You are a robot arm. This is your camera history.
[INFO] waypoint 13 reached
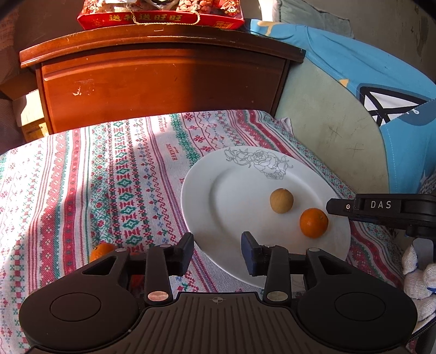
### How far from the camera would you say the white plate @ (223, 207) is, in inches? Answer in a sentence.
That's 8.5 inches.

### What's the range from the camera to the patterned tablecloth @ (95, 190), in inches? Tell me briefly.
Close to 8.0 inches.

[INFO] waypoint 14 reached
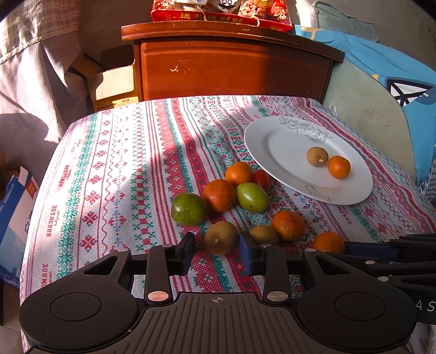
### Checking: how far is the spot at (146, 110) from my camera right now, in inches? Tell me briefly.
Somewhere near 12.8 inches.

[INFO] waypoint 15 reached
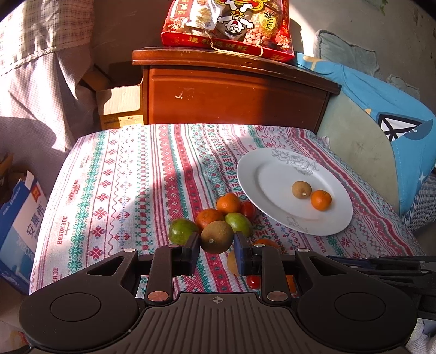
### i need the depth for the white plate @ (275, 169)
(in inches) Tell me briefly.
13.7 inches or so.

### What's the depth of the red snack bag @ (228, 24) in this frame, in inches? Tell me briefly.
Estimated at 17.1 inches.

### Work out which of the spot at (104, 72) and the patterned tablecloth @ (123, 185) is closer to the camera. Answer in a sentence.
The patterned tablecloth @ (123, 185) is closer.

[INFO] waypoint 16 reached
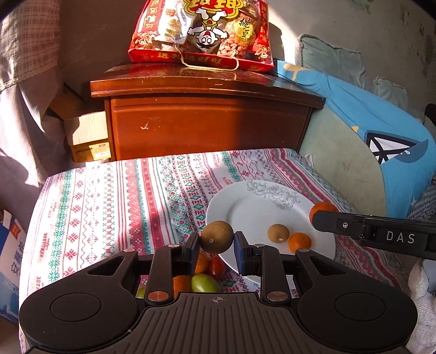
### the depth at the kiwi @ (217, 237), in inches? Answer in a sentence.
The camera is 5.7 inches from the kiwi @ (217, 237).

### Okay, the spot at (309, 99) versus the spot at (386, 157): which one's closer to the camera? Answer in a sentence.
The spot at (386, 157) is in front.

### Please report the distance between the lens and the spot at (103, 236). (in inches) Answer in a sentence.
It's 9.5 inches away.

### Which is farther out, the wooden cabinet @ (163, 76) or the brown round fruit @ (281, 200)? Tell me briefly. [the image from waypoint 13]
the wooden cabinet

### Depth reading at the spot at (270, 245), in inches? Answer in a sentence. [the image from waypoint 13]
The depth is 7.5 inches.

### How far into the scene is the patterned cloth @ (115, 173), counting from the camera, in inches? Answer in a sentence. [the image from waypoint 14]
It's 8.7 inches away.

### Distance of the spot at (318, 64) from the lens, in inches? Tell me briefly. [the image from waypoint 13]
Around 11.3 inches.

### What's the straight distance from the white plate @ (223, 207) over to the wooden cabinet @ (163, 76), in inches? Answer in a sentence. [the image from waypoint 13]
The distance is about 8.9 inches.

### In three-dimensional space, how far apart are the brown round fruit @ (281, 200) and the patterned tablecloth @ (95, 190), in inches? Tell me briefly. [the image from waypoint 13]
Approximately 8.3 inches.

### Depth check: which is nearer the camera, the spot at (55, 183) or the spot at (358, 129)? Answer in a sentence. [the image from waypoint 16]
I'd say the spot at (55, 183).

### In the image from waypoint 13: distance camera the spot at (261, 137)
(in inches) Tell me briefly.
Depth: 13.2 inches.

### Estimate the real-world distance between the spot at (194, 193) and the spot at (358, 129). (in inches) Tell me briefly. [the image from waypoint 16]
Estimated: 13.8 inches.

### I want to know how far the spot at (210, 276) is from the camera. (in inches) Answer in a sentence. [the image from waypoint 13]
Its depth is about 6.3 inches.

